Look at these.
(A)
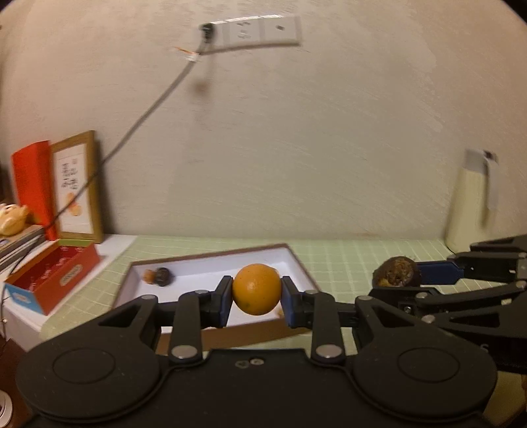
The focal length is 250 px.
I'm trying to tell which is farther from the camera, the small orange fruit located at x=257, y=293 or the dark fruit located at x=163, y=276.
the dark fruit

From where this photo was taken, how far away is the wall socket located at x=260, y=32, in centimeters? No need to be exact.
45 cm

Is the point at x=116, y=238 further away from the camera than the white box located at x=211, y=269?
yes

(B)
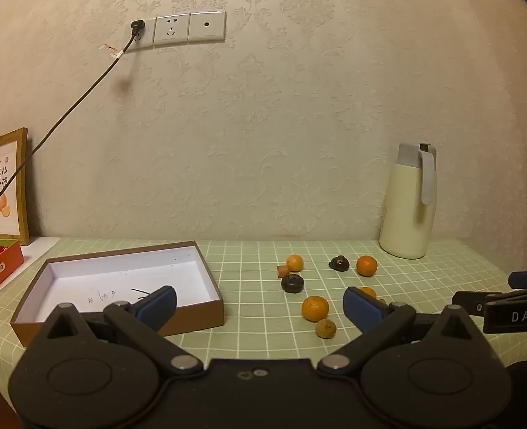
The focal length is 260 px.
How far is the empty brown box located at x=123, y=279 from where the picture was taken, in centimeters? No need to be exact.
42 cm

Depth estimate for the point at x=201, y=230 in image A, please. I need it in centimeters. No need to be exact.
67 cm

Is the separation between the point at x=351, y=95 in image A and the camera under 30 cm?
no

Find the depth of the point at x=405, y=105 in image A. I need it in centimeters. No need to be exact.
47 cm

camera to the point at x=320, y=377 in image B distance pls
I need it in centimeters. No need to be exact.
5 cm

